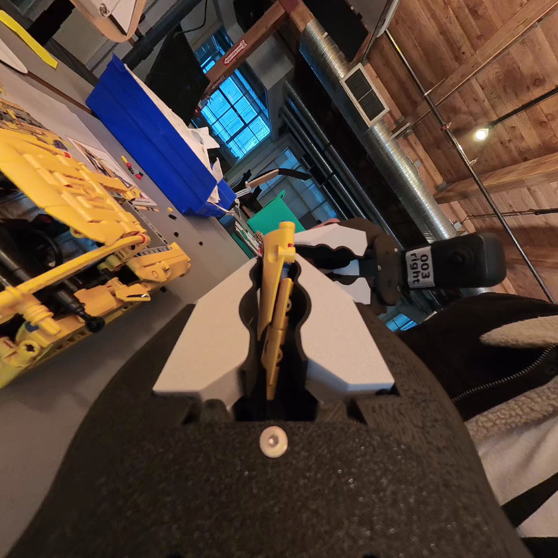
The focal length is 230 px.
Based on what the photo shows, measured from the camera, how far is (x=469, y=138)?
9.836 feet

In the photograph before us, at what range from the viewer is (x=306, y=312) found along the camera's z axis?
0.302 feet

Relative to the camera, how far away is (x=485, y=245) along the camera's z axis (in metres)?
0.180

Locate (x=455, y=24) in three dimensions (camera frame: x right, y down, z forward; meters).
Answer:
(1.748, -2.518, 2.314)

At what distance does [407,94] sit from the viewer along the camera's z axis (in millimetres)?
3342

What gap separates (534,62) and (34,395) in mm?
3593

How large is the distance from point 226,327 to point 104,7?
0.457 meters

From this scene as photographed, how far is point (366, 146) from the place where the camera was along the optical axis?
3449 millimetres

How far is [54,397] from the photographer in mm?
118

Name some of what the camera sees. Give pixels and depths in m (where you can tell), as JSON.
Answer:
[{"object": "yellow panel", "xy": [279, 306], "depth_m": 0.111}, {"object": "table", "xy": [193, 235]}]

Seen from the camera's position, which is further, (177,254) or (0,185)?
(177,254)

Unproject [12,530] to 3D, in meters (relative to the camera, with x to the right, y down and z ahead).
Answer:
(-0.095, 0.090, 0.083)

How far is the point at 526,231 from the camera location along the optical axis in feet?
10.544

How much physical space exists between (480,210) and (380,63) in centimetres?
262.7

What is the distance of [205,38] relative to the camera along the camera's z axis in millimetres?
4587

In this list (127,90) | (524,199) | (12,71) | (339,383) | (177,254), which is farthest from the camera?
(524,199)

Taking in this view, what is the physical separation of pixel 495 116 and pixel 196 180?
3677 mm

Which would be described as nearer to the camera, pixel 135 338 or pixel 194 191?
pixel 135 338
